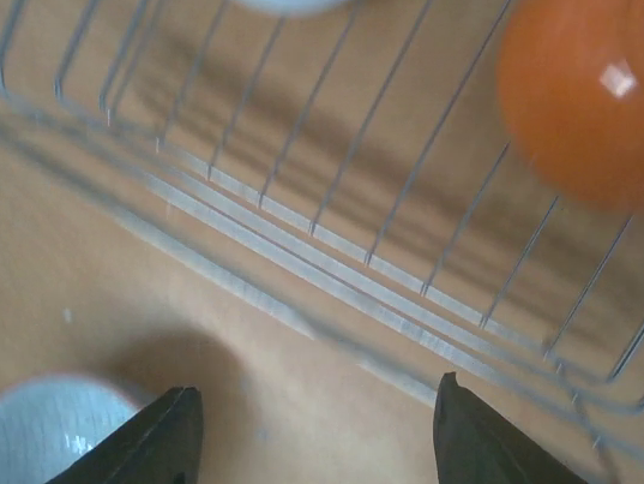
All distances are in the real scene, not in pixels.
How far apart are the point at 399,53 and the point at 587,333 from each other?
0.545 feet

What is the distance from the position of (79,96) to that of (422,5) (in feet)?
0.648

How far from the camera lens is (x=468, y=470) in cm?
7.6

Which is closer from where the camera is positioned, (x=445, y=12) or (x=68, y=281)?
(x=445, y=12)

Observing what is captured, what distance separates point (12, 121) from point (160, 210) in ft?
0.363

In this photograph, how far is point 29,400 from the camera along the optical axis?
23.2cm

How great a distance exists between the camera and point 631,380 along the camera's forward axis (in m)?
0.225

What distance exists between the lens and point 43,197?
27.7 cm

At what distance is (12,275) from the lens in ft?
0.926

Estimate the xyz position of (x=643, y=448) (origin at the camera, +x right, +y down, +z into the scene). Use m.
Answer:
(0.154, 0.099, 0.225)

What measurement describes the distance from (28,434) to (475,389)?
0.234m

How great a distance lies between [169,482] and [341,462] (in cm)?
19.3

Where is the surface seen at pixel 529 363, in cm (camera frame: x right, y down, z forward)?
(10.3, 6.0, 23.3)

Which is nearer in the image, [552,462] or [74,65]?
[552,462]

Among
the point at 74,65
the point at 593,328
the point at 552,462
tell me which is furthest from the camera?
the point at 74,65

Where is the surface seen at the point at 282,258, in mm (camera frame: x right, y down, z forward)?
(-21, 9, 253)

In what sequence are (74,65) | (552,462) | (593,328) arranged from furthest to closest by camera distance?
(74,65), (593,328), (552,462)

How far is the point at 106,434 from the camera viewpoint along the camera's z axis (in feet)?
0.836

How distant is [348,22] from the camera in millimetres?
244

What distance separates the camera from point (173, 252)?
0.264m

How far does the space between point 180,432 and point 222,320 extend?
0.597ft

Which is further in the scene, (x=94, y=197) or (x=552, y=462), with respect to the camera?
(x=94, y=197)

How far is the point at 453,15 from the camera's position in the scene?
0.235m
